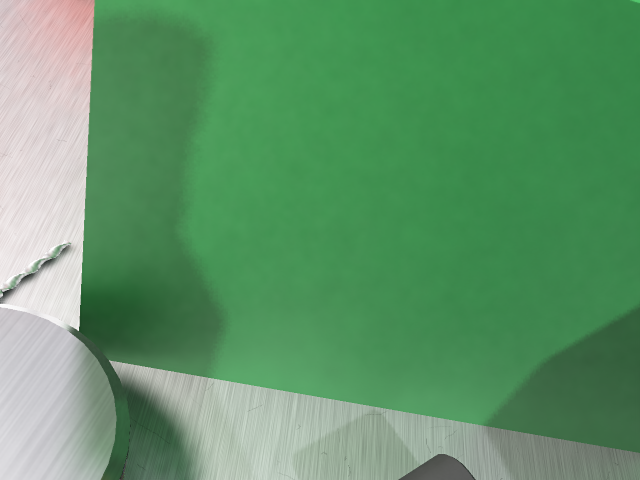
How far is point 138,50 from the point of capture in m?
0.159

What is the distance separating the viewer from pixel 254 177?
18.5 cm

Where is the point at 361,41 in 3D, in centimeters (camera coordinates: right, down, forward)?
(0.9, -4.3, 15.5)

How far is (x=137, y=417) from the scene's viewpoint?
240mm

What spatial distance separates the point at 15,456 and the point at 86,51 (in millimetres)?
231

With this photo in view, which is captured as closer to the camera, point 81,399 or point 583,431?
point 81,399

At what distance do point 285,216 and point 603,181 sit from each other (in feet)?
0.271

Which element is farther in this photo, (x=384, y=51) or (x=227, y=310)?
(x=227, y=310)

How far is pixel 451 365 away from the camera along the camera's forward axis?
0.806 ft

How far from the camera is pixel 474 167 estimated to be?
18.0cm

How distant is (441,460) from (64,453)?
112mm

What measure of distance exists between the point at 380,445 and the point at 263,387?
47 mm

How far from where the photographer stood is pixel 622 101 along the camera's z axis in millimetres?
164

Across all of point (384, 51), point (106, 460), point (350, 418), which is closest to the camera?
point (384, 51)

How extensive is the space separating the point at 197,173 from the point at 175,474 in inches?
4.11

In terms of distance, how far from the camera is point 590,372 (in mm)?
246

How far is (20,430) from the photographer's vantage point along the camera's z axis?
0.192 metres

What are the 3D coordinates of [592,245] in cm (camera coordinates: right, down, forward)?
(7.6, 0.2, 19.9)

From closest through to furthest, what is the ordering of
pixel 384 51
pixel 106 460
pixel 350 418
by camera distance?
pixel 384 51 → pixel 106 460 → pixel 350 418

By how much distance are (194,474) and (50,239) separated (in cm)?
10.9

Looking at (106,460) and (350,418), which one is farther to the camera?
(350,418)

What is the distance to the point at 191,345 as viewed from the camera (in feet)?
0.795

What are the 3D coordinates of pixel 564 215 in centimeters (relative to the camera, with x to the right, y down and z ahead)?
(6.5, -0.7, 19.1)
